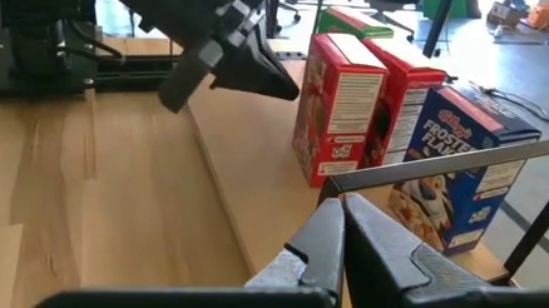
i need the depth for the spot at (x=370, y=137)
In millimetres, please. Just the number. 369
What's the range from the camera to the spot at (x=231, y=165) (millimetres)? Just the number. 387
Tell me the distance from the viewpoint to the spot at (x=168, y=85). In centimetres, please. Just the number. 29.5
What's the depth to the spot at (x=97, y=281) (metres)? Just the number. 0.322
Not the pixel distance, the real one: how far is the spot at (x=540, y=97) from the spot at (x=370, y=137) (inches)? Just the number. 125.6
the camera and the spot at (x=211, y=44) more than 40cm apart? no
